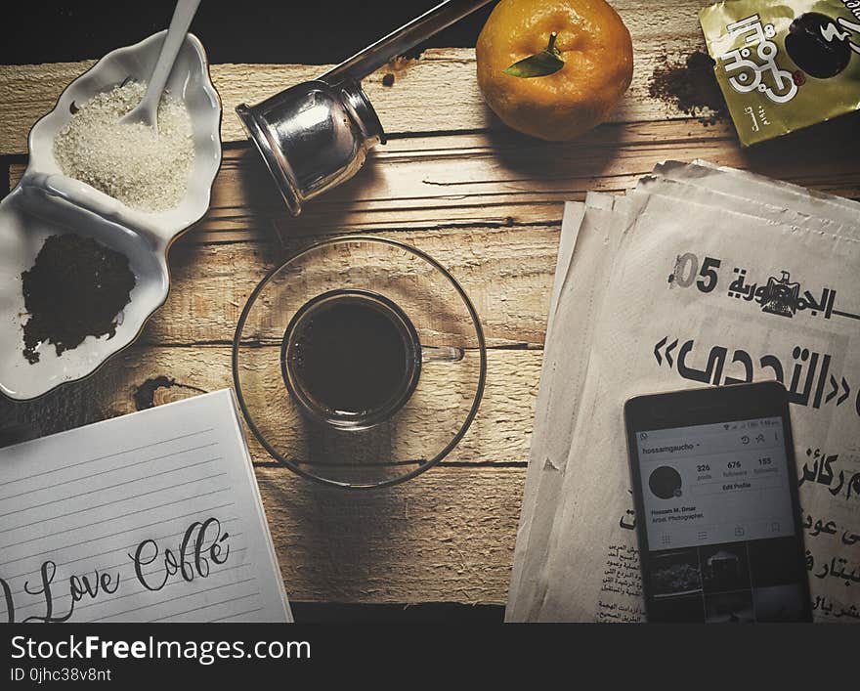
Question: To grasp the glass saucer at <426, 400>, what opening width is needed? In mm, please.
Answer: I'd estimate 113 mm.

Question: Hey, how wide's the black coffee in glass at <351, 358>? In mm, please.
Answer: Roughly 62 mm.

Question: How broad is the white sugar in dish at <129, 150>? In mm, please.
Answer: Around 59 mm across.

Question: Test: the black smartphone at <718, 505> width greater than 50 mm? True or false?
Answer: true

Question: Depth to the white sugar in dish at <129, 150>, please. In mm, please.
Answer: Roughly 451 mm.

